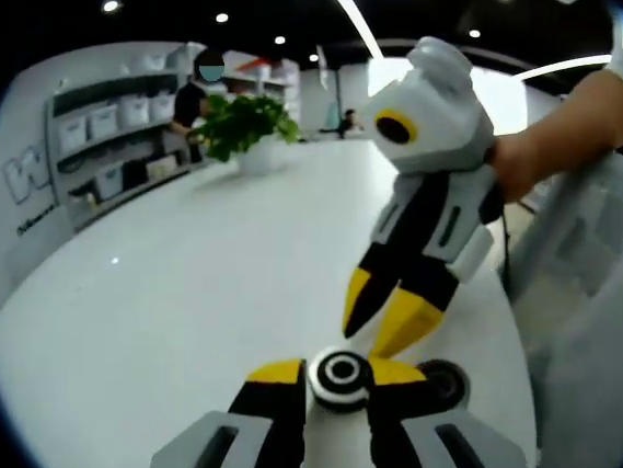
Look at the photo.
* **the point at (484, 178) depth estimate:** 10 centimeters
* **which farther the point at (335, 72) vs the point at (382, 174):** the point at (335, 72)
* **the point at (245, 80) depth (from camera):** 266 centimeters
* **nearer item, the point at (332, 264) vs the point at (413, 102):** the point at (413, 102)
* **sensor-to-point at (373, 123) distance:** 13 centimeters
